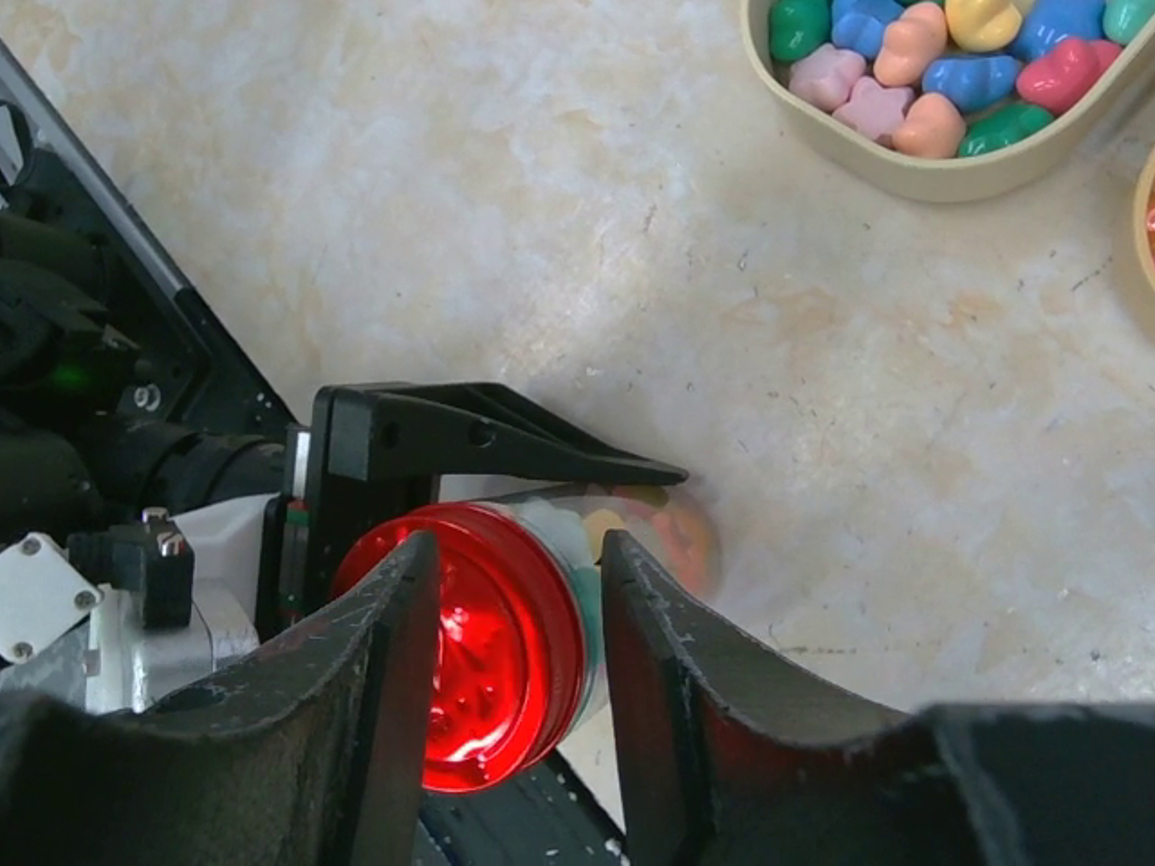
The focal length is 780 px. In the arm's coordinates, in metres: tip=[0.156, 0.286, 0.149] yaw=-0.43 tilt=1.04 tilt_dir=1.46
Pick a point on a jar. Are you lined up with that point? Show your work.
Jar: pixel (517, 542)
Going straight down, the gripper lands at: (706, 530)
Gap right in the picture ≈ -0.013 m
Gap up in the picture ≈ 0.000 m
Picture right, in the arm's axes = (cos(yaw), sin(yaw)) = (cos(-0.43), sin(-0.43)) = (0.909, -0.417)
Picture up, in the arm's axes = (-sin(yaw), cos(yaw)) = (0.417, 0.909)
Move = gap right · picture right + gap up · picture up = -0.013 · (0.909, -0.417) + 0.000 · (0.417, 0.909) = (-0.012, 0.005) m
Goal = tip + move = (0.156, 0.286) + (-0.012, 0.005) = (0.144, 0.291) m
Length of the move = √((-0.012)² + 0.005²) = 0.013 m
Lined up (within 0.02 m)? 0.013 < 0.02, so yes
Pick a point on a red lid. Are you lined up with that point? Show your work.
Red lid: pixel (511, 626)
Going straight down, the gripper lands at: (706, 530)
Gap right in the picture ≈ -0.010 m
Gap up in the picture ≈ -0.018 m
Picture right, in the arm's axes = (cos(yaw), sin(yaw)) = (cos(-0.43), sin(-0.43)) = (0.909, -0.417)
Picture up, in the arm's axes = (-sin(yaw), cos(yaw)) = (0.417, 0.909)
Move = gap right · picture right + gap up · picture up = -0.010 · (0.909, -0.417) + (-0.018) · (0.417, 0.909) = (-0.017, -0.012) m
Goal = tip + move = (0.156, 0.286) + (-0.017, -0.012) = (0.139, 0.274) m
Length of the move = √((-0.017)² + (-0.012)²) = 0.021 m
Lined up (within 0.02 m)? 0.021 ≥ 0.02, so no
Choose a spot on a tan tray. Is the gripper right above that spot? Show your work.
Tan tray: pixel (973, 179)
Going straight down, the gripper lands at: (706, 530)
Gap right in the picture ≈ 0.082 m
Gap up in the picture ≈ 0.096 m
Picture right, in the arm's axes = (cos(yaw), sin(yaw)) = (cos(-0.43), sin(-0.43)) = (0.909, -0.417)
Picture up, in the arm's axes = (-sin(yaw), cos(yaw)) = (0.417, 0.909)
Move = gap right · picture right + gap up · picture up = 0.082 · (0.909, -0.417) + 0.096 · (0.417, 0.909) = (0.115, 0.053) m
Goal = tip + move = (0.156, 0.286) + (0.115, 0.053) = (0.271, 0.339) m
Length of the move = √(0.115² + 0.053²) = 0.127 m
Lined up (within 0.02 m)? 0.127 ≥ 0.02, so no
